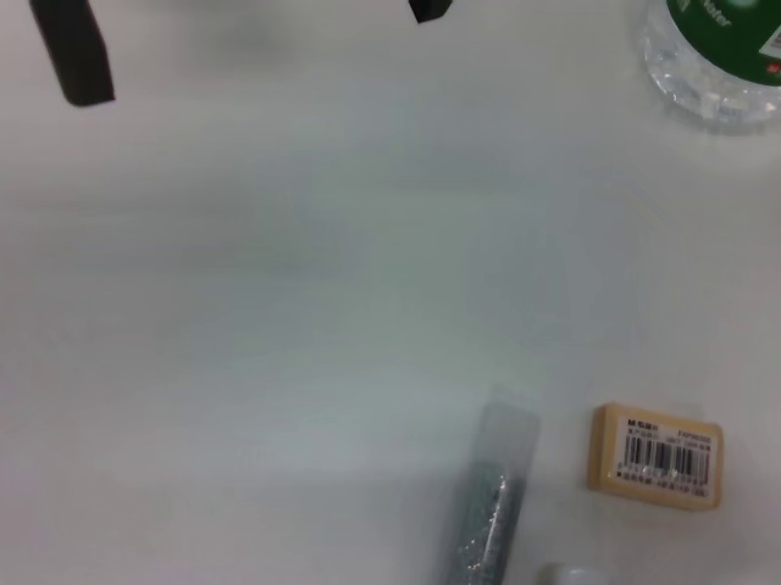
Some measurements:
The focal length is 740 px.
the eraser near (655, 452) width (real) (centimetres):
2.3
